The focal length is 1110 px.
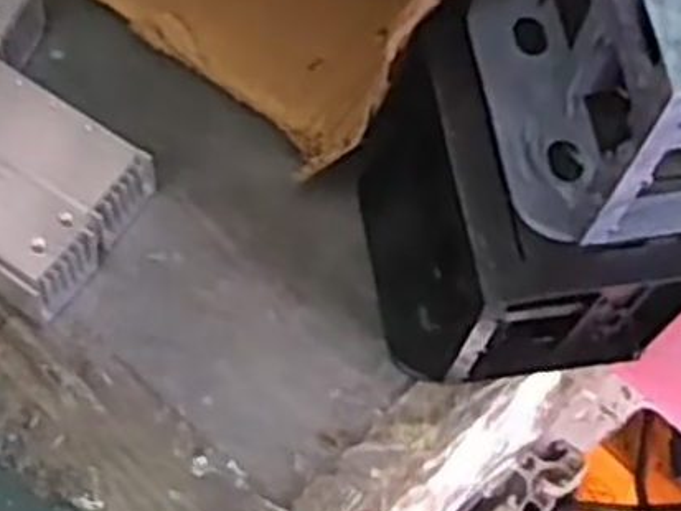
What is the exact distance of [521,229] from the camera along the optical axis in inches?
16.01

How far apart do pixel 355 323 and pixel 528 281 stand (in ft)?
0.360

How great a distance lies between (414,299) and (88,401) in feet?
0.500

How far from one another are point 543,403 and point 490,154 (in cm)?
13.7

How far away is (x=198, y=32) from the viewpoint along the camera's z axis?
536 millimetres

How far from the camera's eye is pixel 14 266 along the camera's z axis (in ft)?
1.487

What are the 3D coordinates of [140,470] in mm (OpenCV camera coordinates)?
(-85, 91, 459)

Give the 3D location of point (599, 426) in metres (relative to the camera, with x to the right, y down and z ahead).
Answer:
(0.128, 0.087, 0.577)

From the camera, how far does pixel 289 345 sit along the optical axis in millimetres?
490

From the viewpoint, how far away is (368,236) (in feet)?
1.695

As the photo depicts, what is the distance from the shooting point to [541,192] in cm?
41.3

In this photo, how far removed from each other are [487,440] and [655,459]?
29.2 centimetres

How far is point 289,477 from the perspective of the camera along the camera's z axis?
46.3 centimetres

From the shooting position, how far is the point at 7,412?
46.3 cm

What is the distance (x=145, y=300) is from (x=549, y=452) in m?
0.195

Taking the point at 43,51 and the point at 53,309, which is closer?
the point at 53,309

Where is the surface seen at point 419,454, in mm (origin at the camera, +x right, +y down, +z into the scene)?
(32, 84, 474)

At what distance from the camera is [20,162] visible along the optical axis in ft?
1.549

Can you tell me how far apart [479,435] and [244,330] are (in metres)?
0.111
